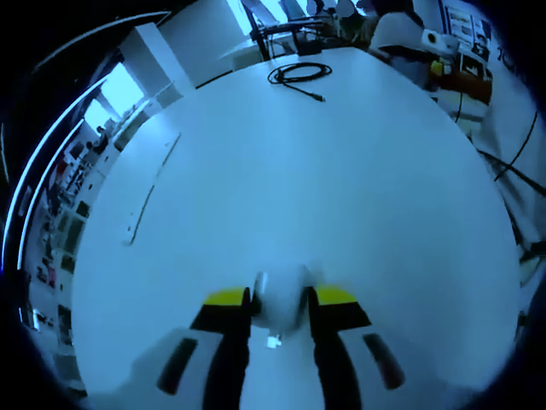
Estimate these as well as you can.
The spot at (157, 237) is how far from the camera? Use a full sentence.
From the viewpoint of this photo, the spot at (157, 237) is 22.2 centimetres away.
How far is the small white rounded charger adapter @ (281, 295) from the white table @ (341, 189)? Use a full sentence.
The white table @ (341, 189) lies at a distance from the small white rounded charger adapter @ (281, 295) of about 12.1 centimetres.
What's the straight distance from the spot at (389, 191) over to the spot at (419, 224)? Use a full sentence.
Going straight from the spot at (389, 191) to the spot at (419, 224) covers 4.6 centimetres.
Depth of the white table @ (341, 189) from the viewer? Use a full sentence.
The white table @ (341, 189) is at a depth of 17.3 centimetres.
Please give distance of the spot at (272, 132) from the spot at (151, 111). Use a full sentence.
The distance of the spot at (272, 132) from the spot at (151, 111) is about 310.3 centimetres.
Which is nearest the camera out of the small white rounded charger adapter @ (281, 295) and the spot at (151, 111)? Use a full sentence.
In the comparison between the small white rounded charger adapter @ (281, 295) and the spot at (151, 111), the closer to the camera is the small white rounded charger adapter @ (281, 295).
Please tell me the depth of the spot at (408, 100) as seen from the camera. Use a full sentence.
The spot at (408, 100) lies at roughly 21.7 centimetres from the camera.
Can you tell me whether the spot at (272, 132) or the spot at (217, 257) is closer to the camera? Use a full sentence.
When the spot at (272, 132) and the spot at (217, 257) are compared by distance to the camera, the closer is the spot at (217, 257).
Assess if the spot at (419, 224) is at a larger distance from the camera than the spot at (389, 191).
no
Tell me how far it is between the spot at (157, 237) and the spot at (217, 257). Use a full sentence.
Measured in 3D, the distance from the spot at (157, 237) to the spot at (217, 257) is 12.5 centimetres.
